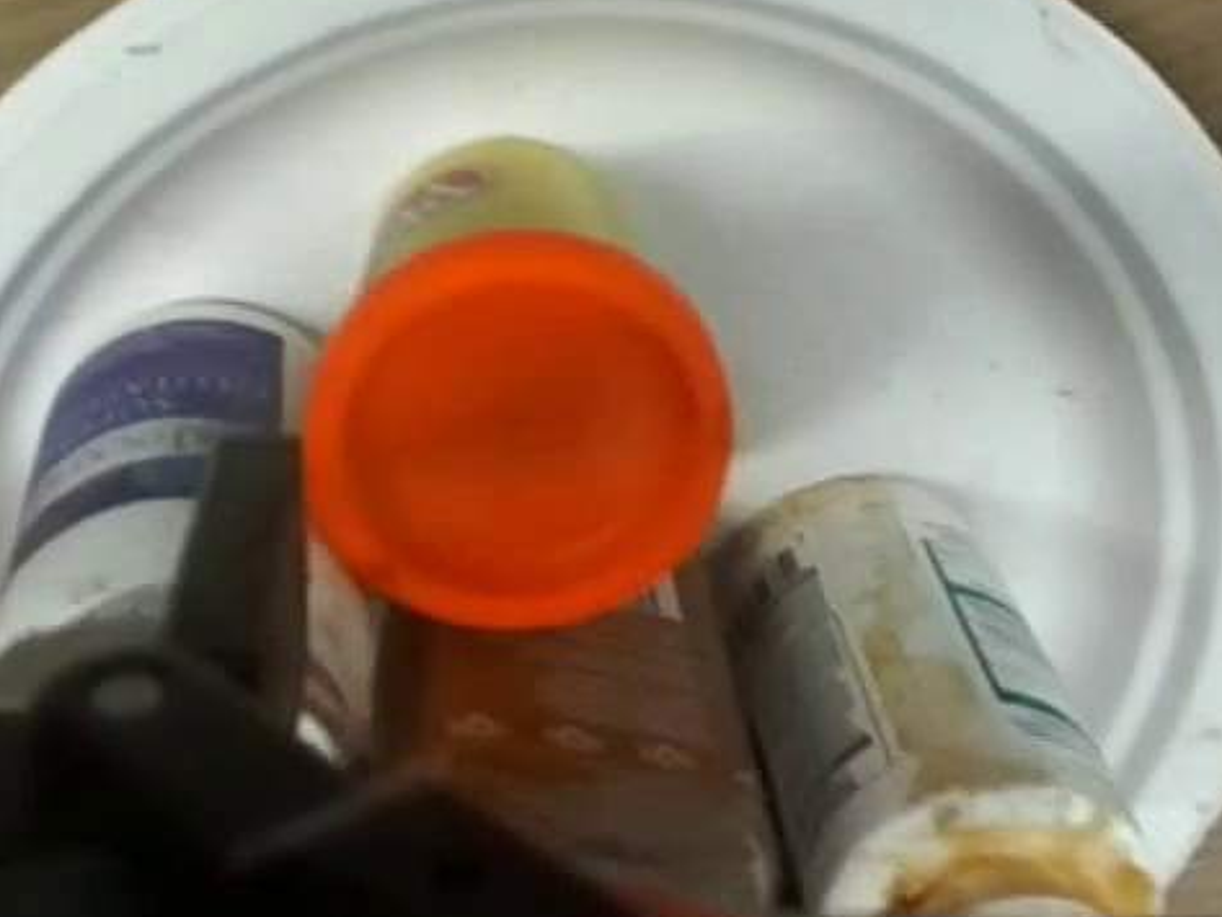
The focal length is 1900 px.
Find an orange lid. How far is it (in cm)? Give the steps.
Pixel: (515, 417)
Endpoints: (306, 431), (729, 431)
Size in pixels = 729 - 306 = 423 px
Real size ≈ 4.9 cm
Depth = focal length * real size / size in pixels = 1900 * 4.9 / 423 = 22.0 cm
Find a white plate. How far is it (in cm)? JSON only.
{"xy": [952, 228], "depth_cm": 27.0}
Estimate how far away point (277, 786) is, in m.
0.104
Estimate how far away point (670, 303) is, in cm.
21.8
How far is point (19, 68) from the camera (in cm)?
26.1
